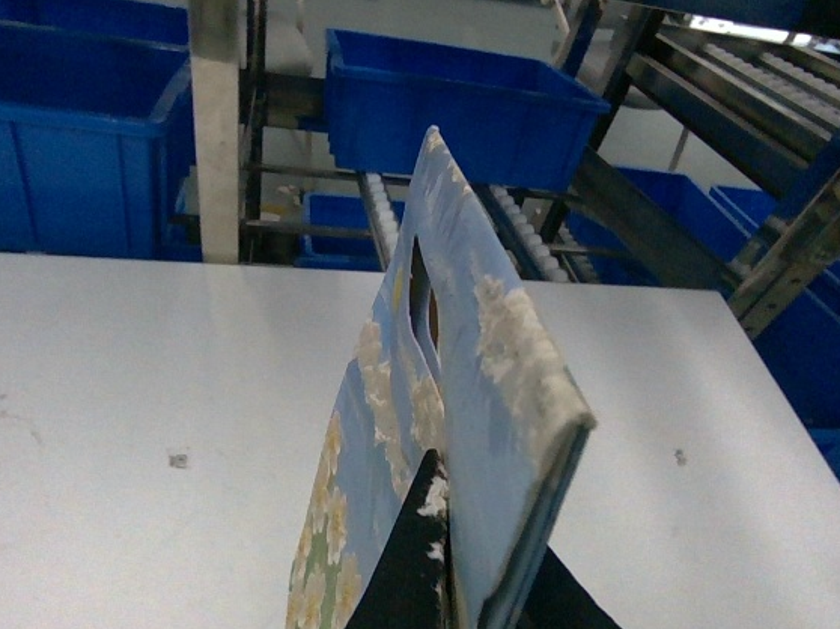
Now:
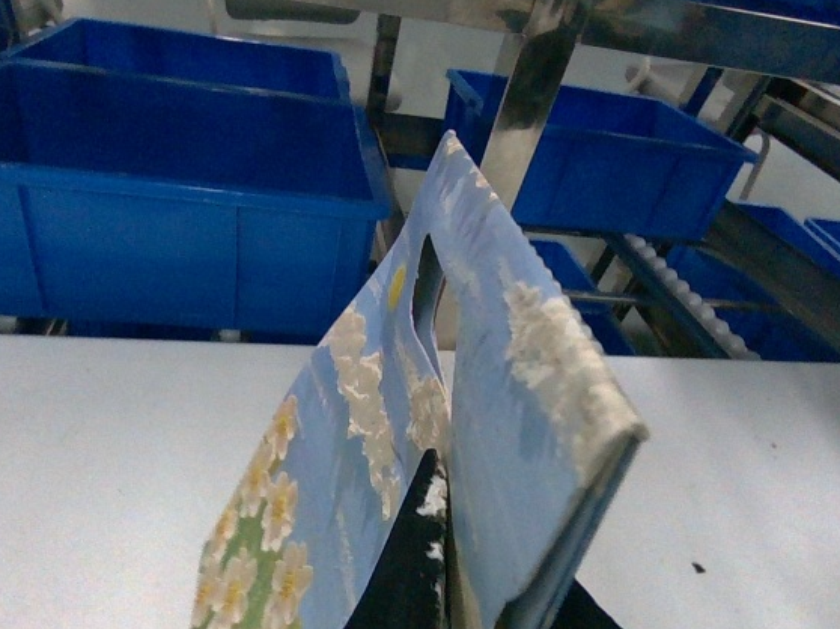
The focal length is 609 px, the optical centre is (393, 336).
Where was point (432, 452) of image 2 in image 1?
on the gripper
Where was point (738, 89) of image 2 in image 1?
[613, 50]
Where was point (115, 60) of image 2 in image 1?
out of view
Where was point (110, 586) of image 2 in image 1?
out of view
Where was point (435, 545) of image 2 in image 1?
on the gripper
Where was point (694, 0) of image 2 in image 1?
out of view
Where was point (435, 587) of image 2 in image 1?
on the gripper
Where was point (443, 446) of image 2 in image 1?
on the gripper
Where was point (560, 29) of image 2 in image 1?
out of view
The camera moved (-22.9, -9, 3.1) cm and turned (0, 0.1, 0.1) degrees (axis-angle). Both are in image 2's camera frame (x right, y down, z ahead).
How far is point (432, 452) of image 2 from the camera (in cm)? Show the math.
Match in image 1: it moves with the camera, so can't triangulate
Depth ≈ 8.8 cm
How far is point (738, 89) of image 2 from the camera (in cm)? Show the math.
Match in image 1: (613, 50)
Lens distortion: small
Without the rotation = (613, 50) rotated by (0, -0.1, -0.1) degrees = (611, 50)
Parallax in x = 611 − 738 = -127 px
Pixels from centre = 611 − 393 = 218 px
Depth = (focal length × move right − pixels from centre × move ahead) ÷ parallax = (609 × (-22.9) − 218 × 3.1) ÷ (-127) = (-13946.1 − 675.8) ÷ (-127) = -14621.9 ÷ (-127) = 115.1 cm
